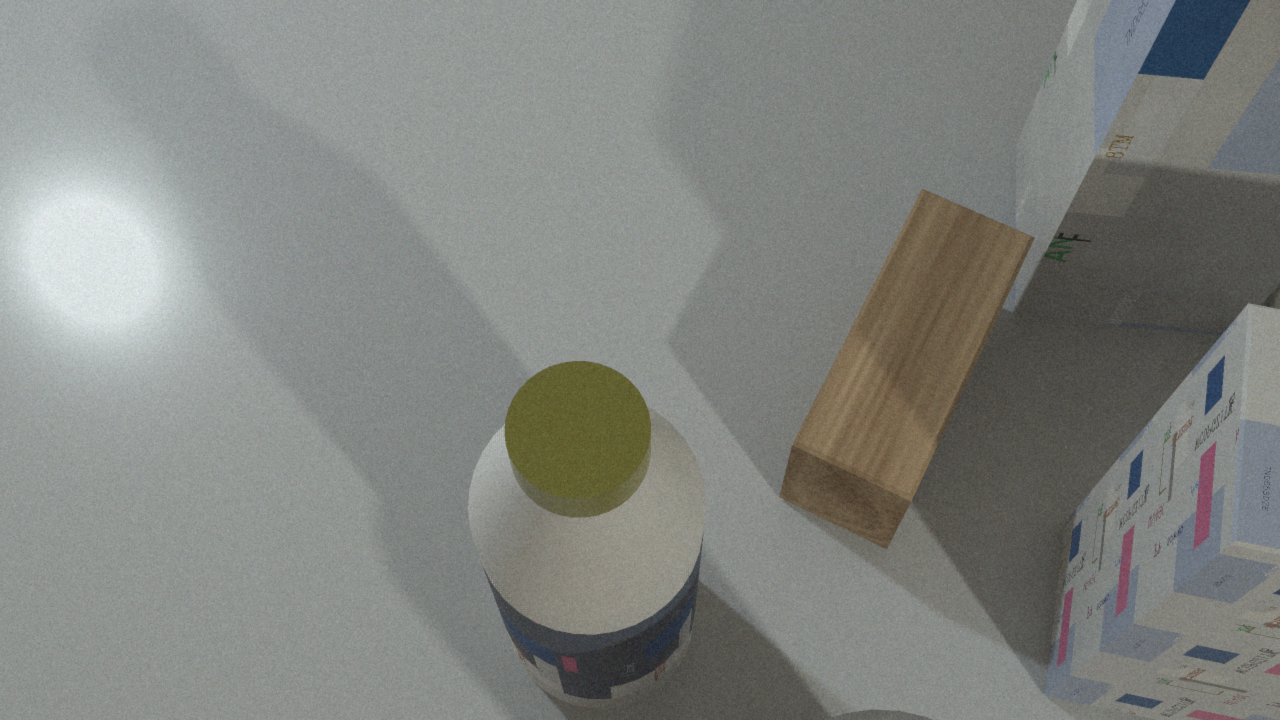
### Which is more close to camera, pixel <1257, 269> or pixel <31, 89>?
pixel <1257, 269>

### Depth to the block at <903, 368>, please. Report lengths in centimeters. No need to be exact.
44 centimeters

### In terms of depth, which comes first from the camera: pixel <1007, 196> or the bottle at <590, 535>?
the bottle at <590, 535>

